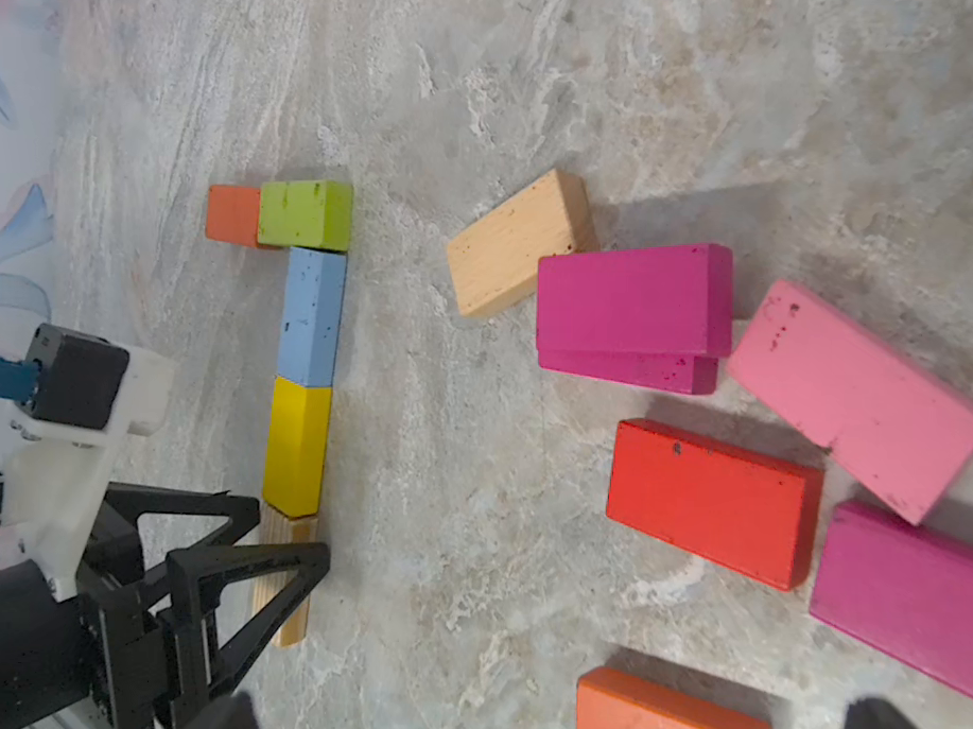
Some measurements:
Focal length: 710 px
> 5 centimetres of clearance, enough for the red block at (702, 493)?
yes
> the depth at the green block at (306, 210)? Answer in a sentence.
The camera sees the green block at (306, 210) at a depth of 34.4 centimetres.
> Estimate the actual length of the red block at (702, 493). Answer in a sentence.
Taking its longest dimension, the red block at (702, 493) measures about 6.2 centimetres.
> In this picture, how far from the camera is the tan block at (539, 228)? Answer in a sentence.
The tan block at (539, 228) has a depth from the camera of 25.0 centimetres.
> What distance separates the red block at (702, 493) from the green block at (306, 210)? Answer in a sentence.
Measured in 3D, the distance from the red block at (702, 493) to the green block at (306, 210) is 23.6 centimetres.
